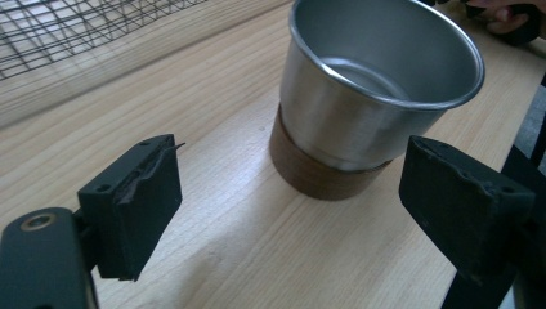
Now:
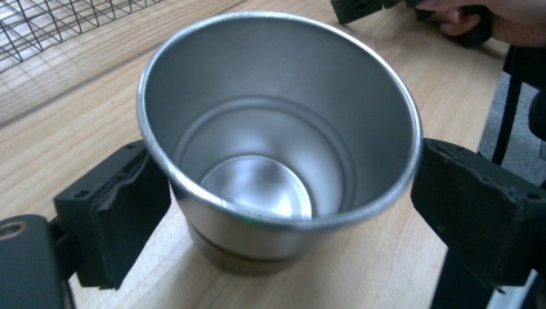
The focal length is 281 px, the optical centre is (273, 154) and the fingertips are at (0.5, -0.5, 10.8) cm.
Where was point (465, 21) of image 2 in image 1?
[513, 19]
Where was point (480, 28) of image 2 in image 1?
[528, 27]
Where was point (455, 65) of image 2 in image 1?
[500, 59]
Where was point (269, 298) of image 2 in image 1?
[336, 216]
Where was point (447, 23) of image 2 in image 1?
[495, 22]
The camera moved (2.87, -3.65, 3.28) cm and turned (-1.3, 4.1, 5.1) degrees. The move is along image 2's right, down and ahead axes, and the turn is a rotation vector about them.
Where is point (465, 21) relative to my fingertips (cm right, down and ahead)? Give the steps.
Match in image 1: (513, 19)
Lens distortion: small
Without the rotation = (513, 19) rotated by (1.3, -4.1, -5.1) degrees = (470, 0)
Parallax in y = 0 - 21 = -21 px
Pixels from centre = 0 - 154 = -154 px
Depth = (focal length · move down - pixels from centre · move ahead) / parallax = (281 · (-3.65) - (-154) · 3.28) / (-21) = (-1025.65 - (-505.12)) / (-21) = -520.53 / (-21) = 24.8 cm
Right of the camera ≈ 17.2 cm
Down from the camera ≈ -12.0 cm
From the fingertips = (right, down, depth) - fingertips = (17.2, -12.0, 24.8) - (0.5, -0.5, 10.8) = (16.7, -11.5, 14.0) cm
Between the fingers? no
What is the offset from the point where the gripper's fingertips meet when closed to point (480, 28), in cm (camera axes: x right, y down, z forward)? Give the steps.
Match in image 1: (528, 27)
Lens distortion: small
Without the rotation = (528, 27) rotated by (1.3, -4.1, -5.1) degrees = (484, 6)
Parallax in y = 6 - 28 = -22 px
Pixels from centre = 6 - 154 = -148 px
Depth = (focal length · move down - pixels from centre · move ahead) / parallax = (281 · (-3.65) - (-148) · 3.28) / (-22) = (-1025.65 - (-485.44)) / (-22) = -540.21 / (-22) = 24.6 cm
Right of the camera ≈ 18.5 cm
Down from the camera ≈ -11.2 cm
From the fingertips = (right, down, depth) - fingertips = (18.5, -11.2, 24.6) - (0.5, -0.5, 10.8) = (18.0, -10.7, 13.8) cm
Between the fingers? no
